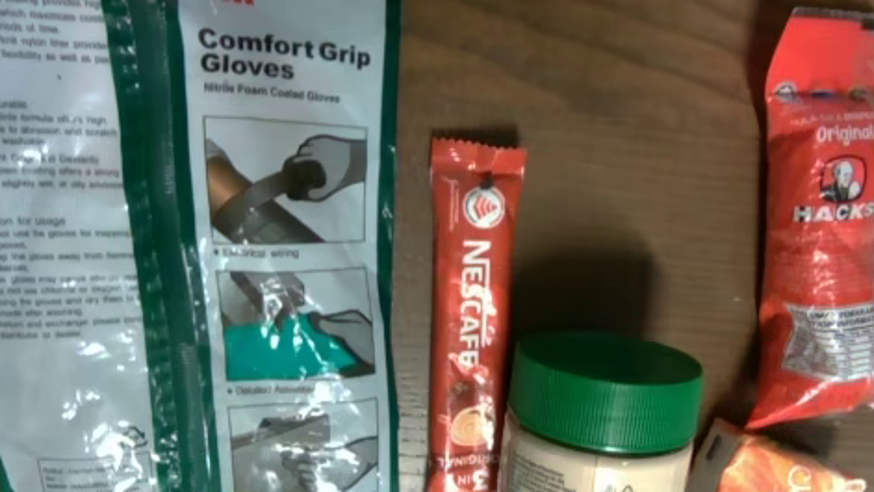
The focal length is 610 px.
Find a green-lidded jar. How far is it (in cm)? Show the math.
Location: (600, 472)
Endpoints: (502, 457), (683, 487)
Span in the image = sqrt((683 - 502)**2 + (487 - 457)**2) = 183 px
Physical span ~ 6.0 cm
Distance = focal length * physical span / span in the image = 610 * 6.0 / 183 = 20.0 cm
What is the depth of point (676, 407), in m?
0.188
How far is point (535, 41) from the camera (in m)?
0.212
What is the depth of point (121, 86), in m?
0.175
